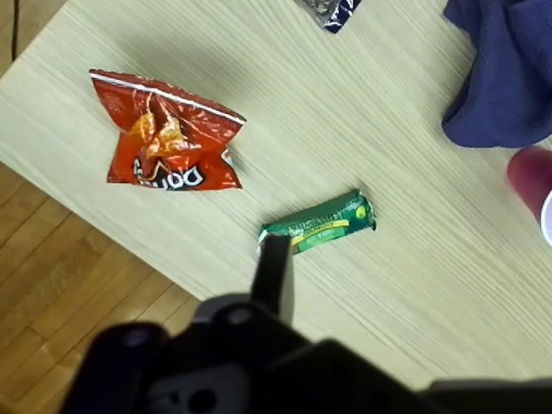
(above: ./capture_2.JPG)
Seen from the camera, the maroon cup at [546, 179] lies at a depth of 54.6 cm.
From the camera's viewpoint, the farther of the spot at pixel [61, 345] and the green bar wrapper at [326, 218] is the spot at pixel [61, 345].
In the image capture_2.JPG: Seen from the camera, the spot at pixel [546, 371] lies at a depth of 75.4 cm.
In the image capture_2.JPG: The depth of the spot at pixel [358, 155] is 62.1 cm.
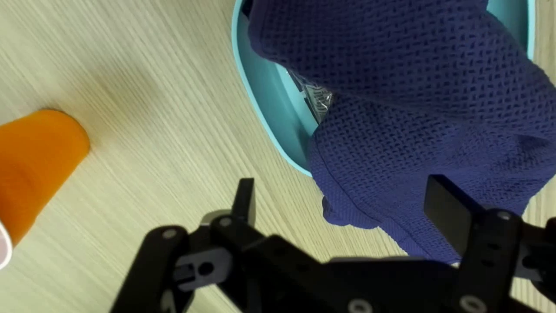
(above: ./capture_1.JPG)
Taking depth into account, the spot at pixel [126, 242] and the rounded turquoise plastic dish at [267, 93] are 26.5 cm apart.
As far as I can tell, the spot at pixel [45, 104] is 28.7 cm from the camera.
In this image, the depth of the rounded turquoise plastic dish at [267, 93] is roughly 24.7 cm.
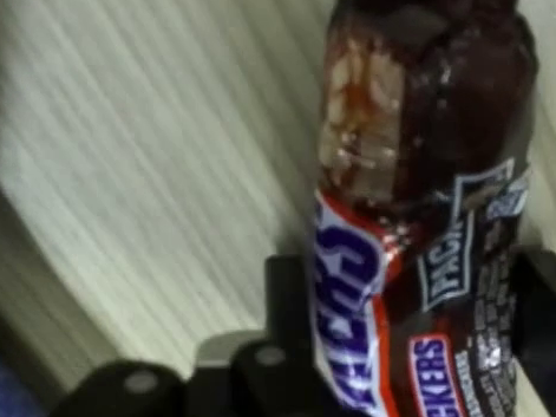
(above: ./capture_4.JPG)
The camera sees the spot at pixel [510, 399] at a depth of 16.4 cm.
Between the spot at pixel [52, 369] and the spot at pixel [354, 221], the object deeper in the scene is the spot at pixel [52, 369].
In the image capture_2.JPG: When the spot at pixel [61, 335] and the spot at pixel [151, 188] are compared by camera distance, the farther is the spot at pixel [61, 335].
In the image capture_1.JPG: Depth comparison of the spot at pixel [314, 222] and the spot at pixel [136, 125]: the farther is the spot at pixel [314, 222].
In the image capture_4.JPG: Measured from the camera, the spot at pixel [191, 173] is 16.2 cm away.
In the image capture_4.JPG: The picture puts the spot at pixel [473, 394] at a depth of 15.8 cm.
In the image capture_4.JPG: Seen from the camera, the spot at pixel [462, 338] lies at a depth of 15.3 cm.
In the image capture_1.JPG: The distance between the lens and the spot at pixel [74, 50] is 25.9 cm.
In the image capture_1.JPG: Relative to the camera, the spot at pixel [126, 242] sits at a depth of 37.7 cm.
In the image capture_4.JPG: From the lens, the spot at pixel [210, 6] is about 14.7 cm away.
